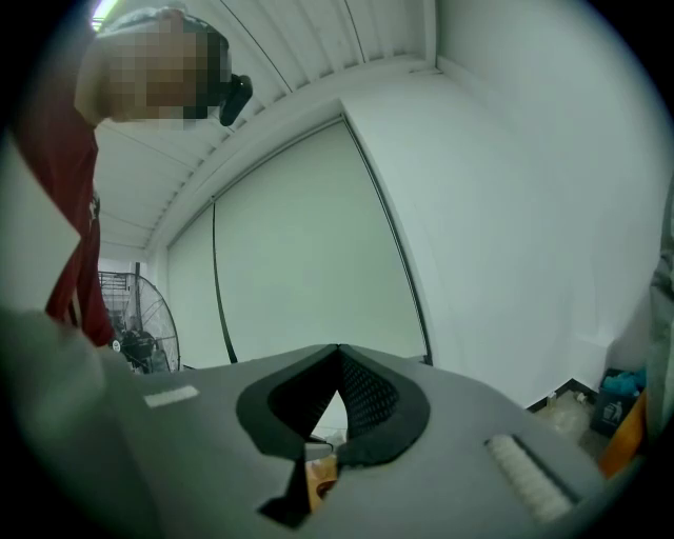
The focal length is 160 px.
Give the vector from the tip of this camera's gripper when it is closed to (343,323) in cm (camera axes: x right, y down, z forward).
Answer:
(3.9, 31.0, 84.9)

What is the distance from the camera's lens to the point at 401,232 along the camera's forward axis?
795 millimetres

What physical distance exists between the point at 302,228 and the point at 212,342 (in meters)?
1.61

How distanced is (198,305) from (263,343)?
1.15 meters

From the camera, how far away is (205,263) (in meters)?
1.51

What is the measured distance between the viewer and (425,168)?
0.70 m

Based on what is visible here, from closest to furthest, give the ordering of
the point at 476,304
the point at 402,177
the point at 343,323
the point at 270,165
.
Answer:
the point at 476,304 → the point at 402,177 → the point at 343,323 → the point at 270,165

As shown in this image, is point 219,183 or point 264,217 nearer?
point 264,217

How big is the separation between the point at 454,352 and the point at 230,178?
7.825 feet

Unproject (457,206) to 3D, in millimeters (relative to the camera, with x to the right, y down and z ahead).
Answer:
(576, -285, 639)

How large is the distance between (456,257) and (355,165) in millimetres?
903

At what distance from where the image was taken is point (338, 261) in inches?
39.65

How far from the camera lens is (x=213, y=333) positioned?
1373mm

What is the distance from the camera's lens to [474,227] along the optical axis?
0.60m

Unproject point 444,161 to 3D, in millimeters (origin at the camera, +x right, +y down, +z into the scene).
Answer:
(570, -558, 668)

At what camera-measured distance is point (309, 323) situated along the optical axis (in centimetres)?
102.8

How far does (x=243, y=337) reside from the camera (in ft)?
3.98

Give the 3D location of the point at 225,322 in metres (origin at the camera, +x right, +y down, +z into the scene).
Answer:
(-1.093, 0.555, 1.305)

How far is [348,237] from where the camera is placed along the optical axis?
39.50 inches

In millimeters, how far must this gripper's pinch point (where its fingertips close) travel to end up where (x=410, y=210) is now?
778

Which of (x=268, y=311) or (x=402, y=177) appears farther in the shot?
(x=268, y=311)

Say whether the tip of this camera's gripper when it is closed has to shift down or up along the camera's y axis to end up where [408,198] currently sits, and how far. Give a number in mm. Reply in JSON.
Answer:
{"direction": "up", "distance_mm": 389}

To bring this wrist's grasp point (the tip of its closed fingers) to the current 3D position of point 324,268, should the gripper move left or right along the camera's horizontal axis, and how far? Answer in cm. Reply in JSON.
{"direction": "left", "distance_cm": 8.3}

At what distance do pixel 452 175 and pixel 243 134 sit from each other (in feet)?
5.92

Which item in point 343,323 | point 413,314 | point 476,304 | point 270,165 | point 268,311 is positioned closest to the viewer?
point 476,304

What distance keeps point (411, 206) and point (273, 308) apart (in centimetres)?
113.2

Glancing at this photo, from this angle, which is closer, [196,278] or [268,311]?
[268,311]
